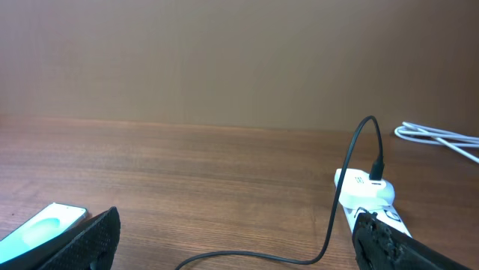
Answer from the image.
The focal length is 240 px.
(1) Splitting the image down the middle, would the right piece hold more or less of the white adaptor at (368, 194) than the left piece?
Solution: More.
(2) Going to the phone at (58, 217) after the white adaptor at (368, 194), would the gripper head left or right?
Solution: Left.
(3) If a crop mistakenly cut the phone at (58, 217) out of the photo, which half was kept, left or right?
Solution: Right.
